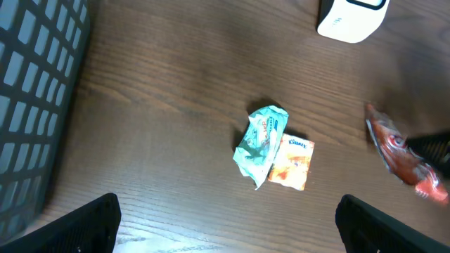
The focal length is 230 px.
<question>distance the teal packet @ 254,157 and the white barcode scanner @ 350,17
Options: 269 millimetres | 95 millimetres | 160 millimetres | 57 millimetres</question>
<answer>269 millimetres</answer>
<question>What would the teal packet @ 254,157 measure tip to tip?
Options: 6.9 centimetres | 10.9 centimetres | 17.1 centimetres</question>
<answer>10.9 centimetres</answer>
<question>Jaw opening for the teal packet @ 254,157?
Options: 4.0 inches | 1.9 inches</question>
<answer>1.9 inches</answer>
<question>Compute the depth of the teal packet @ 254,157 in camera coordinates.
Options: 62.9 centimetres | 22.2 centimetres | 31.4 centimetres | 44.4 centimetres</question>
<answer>31.4 centimetres</answer>
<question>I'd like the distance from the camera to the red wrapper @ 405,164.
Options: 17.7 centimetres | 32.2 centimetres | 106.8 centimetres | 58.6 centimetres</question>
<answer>32.2 centimetres</answer>
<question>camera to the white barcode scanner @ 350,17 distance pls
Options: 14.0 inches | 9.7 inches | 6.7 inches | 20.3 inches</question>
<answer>14.0 inches</answer>
